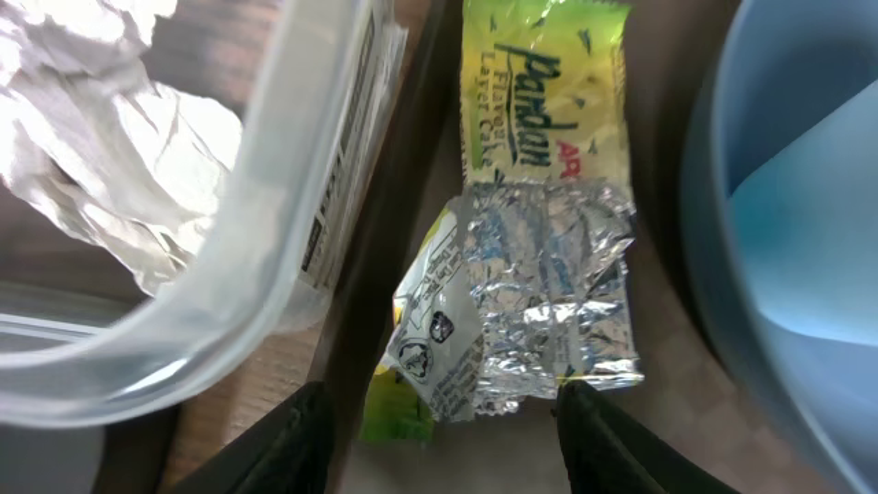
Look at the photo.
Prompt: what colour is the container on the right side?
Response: light blue

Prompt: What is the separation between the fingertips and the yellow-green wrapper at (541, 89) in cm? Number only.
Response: 10.6

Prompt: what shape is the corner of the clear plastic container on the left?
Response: it's rounded.

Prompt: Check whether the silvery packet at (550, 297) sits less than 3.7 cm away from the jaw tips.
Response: Nope.

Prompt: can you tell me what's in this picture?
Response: a crumpled, torn snack wrapper lies on a brown surface between two containers, with some crinkled white material at the left and dark gripper tips at the bottom.

